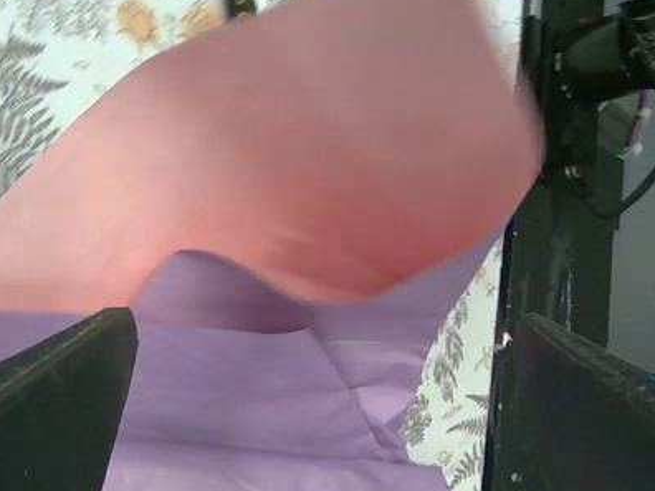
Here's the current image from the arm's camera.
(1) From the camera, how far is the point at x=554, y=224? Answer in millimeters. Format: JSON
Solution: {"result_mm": 503}
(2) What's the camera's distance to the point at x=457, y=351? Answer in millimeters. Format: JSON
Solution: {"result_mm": 435}
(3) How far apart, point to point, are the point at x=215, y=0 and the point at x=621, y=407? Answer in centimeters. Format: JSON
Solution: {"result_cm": 32.4}
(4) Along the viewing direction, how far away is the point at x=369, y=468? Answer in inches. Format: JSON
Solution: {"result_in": 13.4}
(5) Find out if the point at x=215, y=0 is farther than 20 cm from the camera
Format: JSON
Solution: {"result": true}
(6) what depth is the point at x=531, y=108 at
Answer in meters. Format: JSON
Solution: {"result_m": 0.498}
